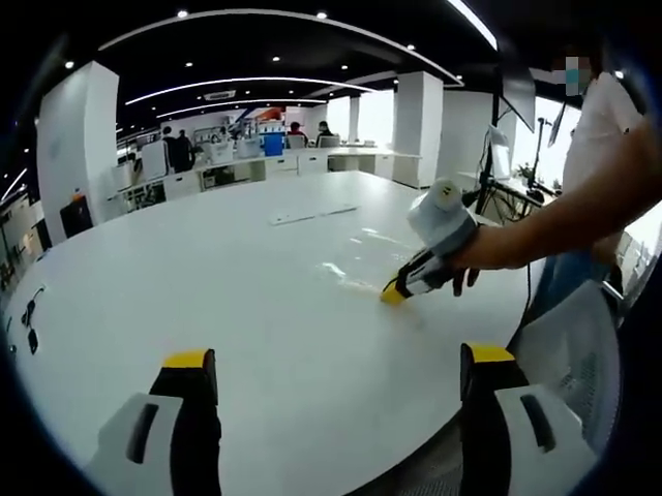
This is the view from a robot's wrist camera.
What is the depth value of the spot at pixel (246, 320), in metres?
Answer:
about 0.292 m
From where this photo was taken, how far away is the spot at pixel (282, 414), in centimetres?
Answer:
about 17.6 cm
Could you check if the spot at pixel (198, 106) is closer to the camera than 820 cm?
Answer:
yes
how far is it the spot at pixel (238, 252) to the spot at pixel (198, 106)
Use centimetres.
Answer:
about 638.9 cm
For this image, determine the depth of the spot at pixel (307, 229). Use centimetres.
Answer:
about 56.8 cm
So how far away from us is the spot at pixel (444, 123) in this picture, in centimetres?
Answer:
about 419.8 cm
